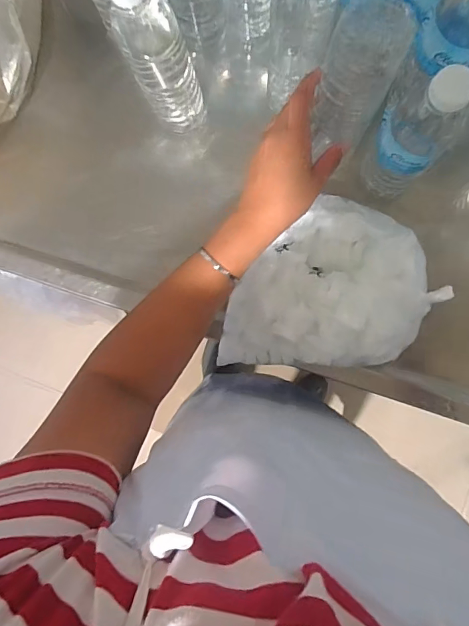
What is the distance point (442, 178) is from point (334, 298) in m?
0.298

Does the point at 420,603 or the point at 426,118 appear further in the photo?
the point at 426,118

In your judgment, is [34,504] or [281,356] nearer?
[34,504]

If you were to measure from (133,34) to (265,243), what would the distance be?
0.221 metres

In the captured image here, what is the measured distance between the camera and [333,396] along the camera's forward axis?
135.3 cm

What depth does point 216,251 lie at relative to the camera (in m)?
0.393

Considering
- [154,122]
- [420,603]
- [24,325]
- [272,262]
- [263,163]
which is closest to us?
[420,603]

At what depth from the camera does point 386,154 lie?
1.297 ft

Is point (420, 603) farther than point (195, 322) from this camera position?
No

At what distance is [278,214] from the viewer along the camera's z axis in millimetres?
391

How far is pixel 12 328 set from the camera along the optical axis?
53.94 inches

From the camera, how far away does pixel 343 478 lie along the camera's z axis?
287mm

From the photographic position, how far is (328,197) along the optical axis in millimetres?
466

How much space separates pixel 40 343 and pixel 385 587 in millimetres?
1417

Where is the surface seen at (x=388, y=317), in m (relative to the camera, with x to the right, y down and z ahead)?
(0.157, 0.004, 0.431)

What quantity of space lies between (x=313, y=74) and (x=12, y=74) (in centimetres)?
36.7

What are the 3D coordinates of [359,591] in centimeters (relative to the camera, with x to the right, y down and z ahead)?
(5.8, 12.9, 19.6)

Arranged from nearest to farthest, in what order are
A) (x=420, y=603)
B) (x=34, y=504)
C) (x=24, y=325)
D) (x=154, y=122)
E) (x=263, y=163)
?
(x=420, y=603) < (x=34, y=504) < (x=263, y=163) < (x=154, y=122) < (x=24, y=325)

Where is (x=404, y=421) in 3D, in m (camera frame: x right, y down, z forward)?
(0.501, 0.320, 1.242)

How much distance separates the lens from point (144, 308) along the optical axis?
0.386 m

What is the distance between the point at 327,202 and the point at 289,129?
0.106 meters

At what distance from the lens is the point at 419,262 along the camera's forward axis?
442 mm

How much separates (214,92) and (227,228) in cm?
24.8
